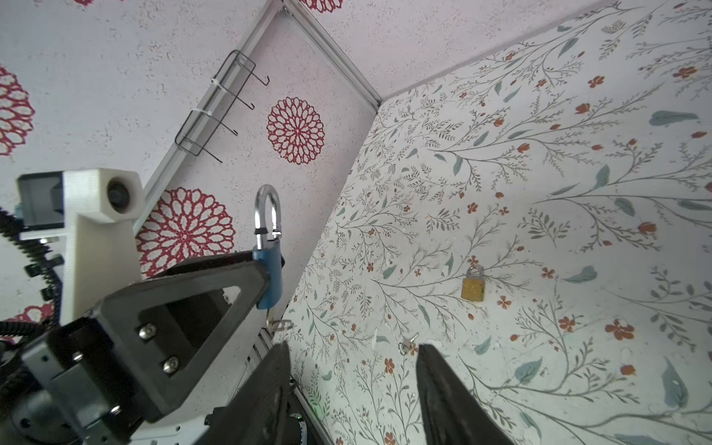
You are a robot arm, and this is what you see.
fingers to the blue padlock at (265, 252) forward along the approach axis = 0.063 meters
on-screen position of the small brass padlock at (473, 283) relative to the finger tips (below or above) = above
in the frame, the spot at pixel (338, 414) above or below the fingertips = below
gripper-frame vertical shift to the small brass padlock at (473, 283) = down by 0.126 meters
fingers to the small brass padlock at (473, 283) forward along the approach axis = 0.183 meters
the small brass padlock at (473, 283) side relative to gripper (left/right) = right
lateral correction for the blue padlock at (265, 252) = left
